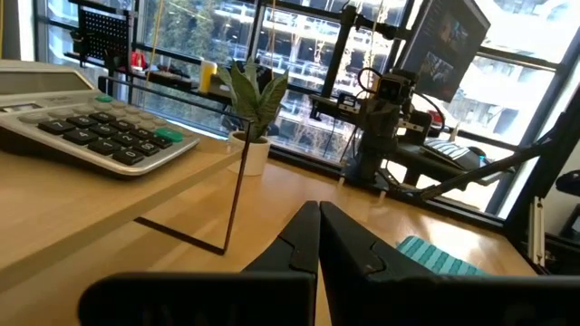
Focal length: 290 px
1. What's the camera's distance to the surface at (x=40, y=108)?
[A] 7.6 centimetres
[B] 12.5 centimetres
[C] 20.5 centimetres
C
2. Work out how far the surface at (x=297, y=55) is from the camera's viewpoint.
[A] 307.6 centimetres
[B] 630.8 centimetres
A
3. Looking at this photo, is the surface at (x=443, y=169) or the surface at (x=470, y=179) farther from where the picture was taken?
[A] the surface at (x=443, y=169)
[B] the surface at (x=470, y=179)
A
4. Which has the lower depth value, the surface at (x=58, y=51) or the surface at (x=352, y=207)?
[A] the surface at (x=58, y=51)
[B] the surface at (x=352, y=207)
B
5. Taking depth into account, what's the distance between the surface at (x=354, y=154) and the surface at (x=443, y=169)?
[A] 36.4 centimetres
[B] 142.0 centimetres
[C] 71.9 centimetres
A
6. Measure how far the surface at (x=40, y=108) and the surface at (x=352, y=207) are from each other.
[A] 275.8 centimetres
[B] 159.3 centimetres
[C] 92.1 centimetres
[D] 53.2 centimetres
D
